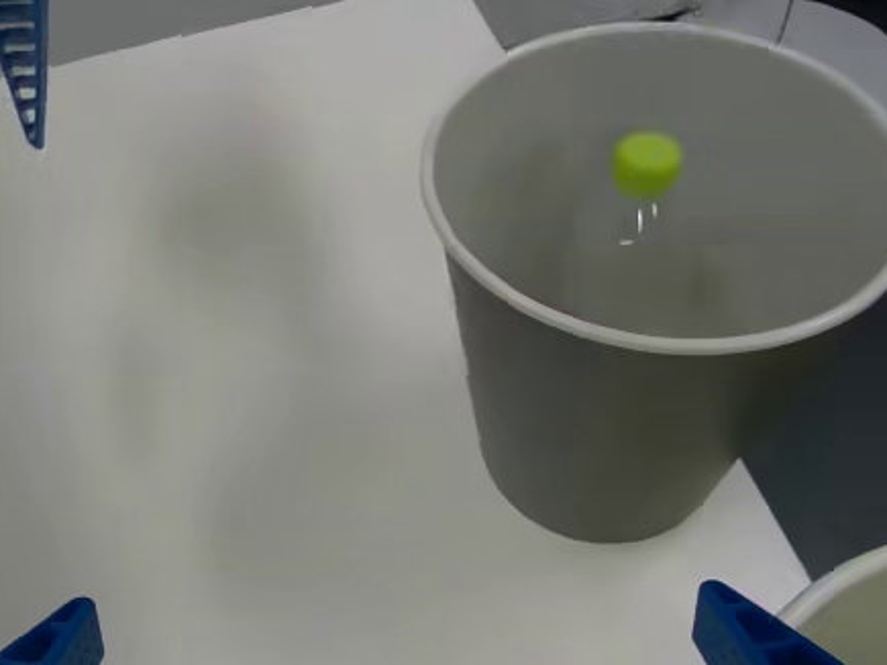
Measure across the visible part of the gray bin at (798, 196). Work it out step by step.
Actual size ≈ 22.7 cm
Edges: (629, 26), (728, 465)
Apparent size = √((728 - 629)² + (465 - 26)²) = 450 px
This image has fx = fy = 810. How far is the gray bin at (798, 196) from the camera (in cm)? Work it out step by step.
Distance = focal length × actual size / apparent size = 810 × 22.7 / 450 = 40.9 cm
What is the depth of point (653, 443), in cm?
35.9
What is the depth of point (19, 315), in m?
0.633
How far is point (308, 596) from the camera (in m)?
0.485
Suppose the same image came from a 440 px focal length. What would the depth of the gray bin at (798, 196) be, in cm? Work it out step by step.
Distance = focal length × actual size / apparent size = 440 × 22.7 / 450 = 22.2 cm
